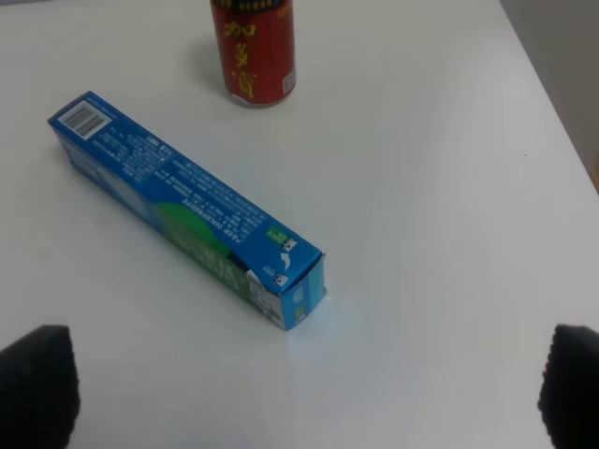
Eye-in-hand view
Tell me the distance from the viewpoint to the spot at pixel [256, 234]. (Unit: cm)
=> 37
Is the spot at pixel [486, 369] further away from the camera than the spot at pixel [522, 181]? Write 1 for yes and 0 for no.
=> 0
Checking: how far is the spot at pixel [84, 318] from my camera right now, in cm?
=> 40
Give the depth of the spot at pixel [146, 101] relative to the camera. (Unit: cm)
=> 53
The spot at pixel [522, 181] and the spot at pixel [422, 286]: distance, in cm?
=> 13
At what distance from the camera does the spot at pixel [422, 286] appear, in cm?
=> 40
